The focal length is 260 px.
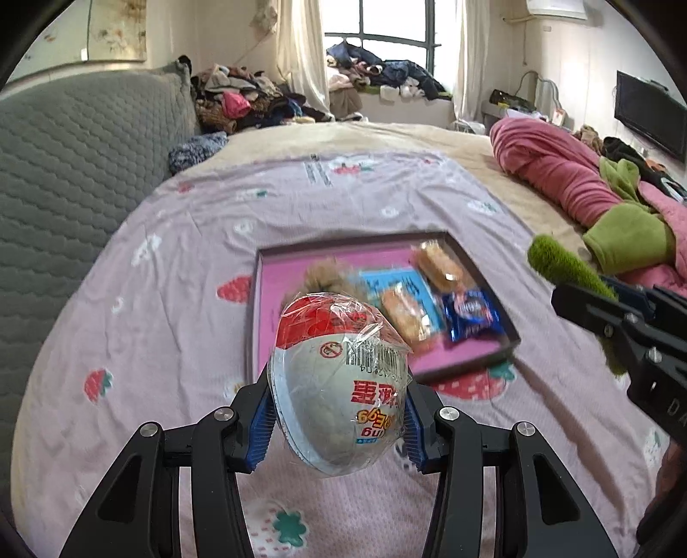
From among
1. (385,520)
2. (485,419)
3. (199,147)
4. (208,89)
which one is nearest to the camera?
(385,520)

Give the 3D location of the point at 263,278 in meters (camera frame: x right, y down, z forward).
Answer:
(-0.108, -0.022, 0.367)

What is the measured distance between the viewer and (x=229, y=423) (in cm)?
6.9

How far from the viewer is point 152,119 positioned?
2.314 feet

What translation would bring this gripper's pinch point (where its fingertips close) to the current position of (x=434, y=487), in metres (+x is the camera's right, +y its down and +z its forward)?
(0.084, 0.135, 0.047)

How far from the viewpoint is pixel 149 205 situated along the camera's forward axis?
0.550 m

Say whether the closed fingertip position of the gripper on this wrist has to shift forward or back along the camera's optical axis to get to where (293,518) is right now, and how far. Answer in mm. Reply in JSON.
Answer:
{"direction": "forward", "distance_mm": 30}

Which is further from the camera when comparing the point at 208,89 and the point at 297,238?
the point at 208,89

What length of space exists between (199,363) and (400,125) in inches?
60.64

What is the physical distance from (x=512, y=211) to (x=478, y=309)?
1.252ft

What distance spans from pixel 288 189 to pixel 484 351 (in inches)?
19.91

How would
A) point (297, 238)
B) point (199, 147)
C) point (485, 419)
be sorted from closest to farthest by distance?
point (485, 419) → point (297, 238) → point (199, 147)

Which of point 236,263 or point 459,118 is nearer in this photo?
point 236,263

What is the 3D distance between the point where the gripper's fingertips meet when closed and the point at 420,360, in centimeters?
17.6

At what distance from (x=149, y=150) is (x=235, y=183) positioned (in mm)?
539

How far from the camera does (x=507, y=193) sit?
2.028 feet

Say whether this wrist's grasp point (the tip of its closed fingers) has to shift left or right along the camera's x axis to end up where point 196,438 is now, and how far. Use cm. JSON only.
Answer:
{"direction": "left", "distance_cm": 4.1}

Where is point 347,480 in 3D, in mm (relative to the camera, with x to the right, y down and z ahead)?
(7, 162, 190)

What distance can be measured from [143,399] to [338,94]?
8.649ft

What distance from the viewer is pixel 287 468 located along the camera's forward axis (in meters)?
0.197

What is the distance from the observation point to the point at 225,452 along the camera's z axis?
0.199 ft

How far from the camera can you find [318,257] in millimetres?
396

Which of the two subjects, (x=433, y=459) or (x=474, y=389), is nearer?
(x=433, y=459)

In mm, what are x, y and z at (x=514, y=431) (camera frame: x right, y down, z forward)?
(56, 44, 62)

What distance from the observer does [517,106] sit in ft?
6.165

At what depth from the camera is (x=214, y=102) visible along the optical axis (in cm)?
119.4

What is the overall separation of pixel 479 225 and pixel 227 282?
1.532 ft
